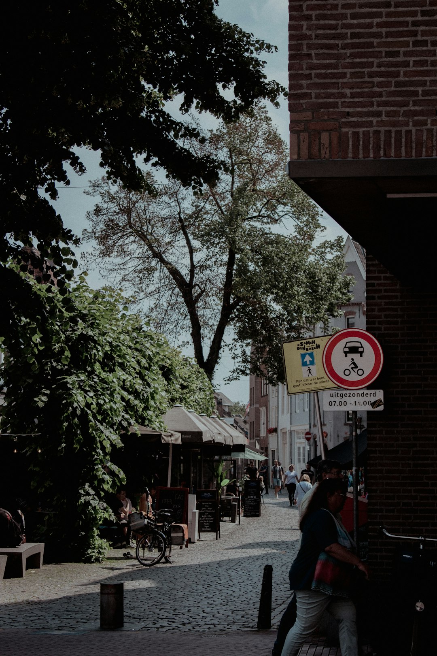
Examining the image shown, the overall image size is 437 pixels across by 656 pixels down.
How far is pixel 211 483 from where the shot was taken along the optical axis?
34.6 m

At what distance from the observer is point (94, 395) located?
16.2m

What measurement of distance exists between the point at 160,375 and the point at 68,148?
35.7 ft

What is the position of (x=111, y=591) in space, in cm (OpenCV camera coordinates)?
(-125, 306, 983)

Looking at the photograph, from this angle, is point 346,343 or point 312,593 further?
point 346,343

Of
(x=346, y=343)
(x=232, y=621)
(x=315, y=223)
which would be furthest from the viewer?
(x=315, y=223)

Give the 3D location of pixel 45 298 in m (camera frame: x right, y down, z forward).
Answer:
(-2.42, -0.42, 11.80)

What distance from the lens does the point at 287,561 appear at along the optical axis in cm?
1730

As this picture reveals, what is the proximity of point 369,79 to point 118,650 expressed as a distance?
6.07 m

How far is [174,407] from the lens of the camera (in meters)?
21.7

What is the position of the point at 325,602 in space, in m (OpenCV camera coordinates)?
(0.79, 2.02, 6.23)

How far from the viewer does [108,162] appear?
37.6 ft

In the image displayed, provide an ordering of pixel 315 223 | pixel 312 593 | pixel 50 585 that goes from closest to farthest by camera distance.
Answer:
pixel 312 593 → pixel 50 585 → pixel 315 223

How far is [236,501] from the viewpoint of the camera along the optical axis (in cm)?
2972

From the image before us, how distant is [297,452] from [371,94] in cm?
5681

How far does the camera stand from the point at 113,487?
57.9ft

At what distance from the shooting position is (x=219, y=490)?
89.1 feet

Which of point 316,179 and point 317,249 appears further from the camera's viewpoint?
point 317,249

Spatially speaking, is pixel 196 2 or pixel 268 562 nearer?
pixel 196 2

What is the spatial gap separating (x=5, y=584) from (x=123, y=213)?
19045mm

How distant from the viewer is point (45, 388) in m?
16.1

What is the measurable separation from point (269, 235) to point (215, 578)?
1714 cm

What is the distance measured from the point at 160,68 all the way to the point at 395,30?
18.2 ft
